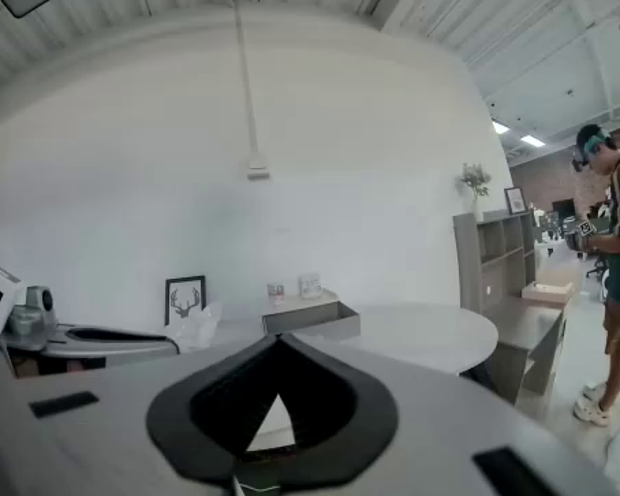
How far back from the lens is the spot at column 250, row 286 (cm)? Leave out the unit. 73.7
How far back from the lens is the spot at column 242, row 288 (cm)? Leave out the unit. 72.8
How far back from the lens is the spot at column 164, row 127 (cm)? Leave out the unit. 63.6
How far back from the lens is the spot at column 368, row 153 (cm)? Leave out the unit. 87.7
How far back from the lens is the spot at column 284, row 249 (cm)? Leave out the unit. 77.2
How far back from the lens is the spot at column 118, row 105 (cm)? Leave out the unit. 56.4
